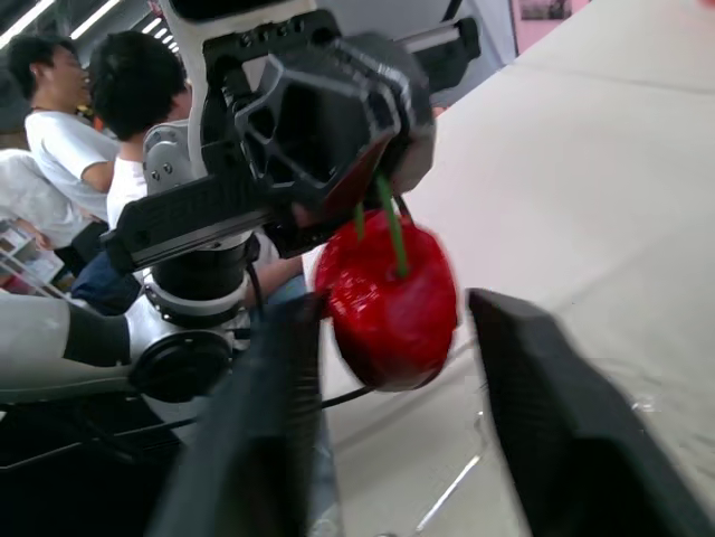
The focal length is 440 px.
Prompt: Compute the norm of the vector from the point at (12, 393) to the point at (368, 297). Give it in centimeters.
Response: 28.4 centimetres

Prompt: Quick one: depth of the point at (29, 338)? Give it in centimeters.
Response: 26.2 centimetres

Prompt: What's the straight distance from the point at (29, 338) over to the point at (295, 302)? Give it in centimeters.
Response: 26.1 centimetres

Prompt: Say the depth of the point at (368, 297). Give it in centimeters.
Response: 8.6 centimetres

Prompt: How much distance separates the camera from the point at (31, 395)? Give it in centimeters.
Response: 26.7 centimetres

